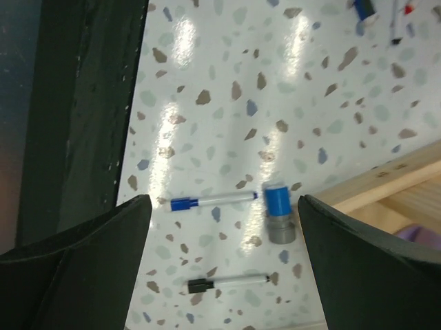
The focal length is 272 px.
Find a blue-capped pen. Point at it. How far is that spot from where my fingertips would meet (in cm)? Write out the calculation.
Where the fingertips would meet: pixel (223, 201), depth ≈ 14.9 cm
Blue-capped pen: pixel (210, 201), depth ≈ 32.8 cm
Forward = object depth − fingertip depth = 32.8 − 14.9 = 17.9 cm
Right of the fingertips ≈ -1.7 cm
Down from the fingertips ≈ 2.1 cm
Total distance = √(forward² + right² + down²) = √(17.9² + (-1.7)² + 2.1²) = 18.1 cm
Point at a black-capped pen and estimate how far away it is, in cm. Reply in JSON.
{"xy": [227, 281], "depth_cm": 34.6}
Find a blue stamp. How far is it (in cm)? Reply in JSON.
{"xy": [277, 213], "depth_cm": 30.9}
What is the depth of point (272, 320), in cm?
35.9
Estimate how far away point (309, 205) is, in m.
0.134
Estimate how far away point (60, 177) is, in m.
0.324
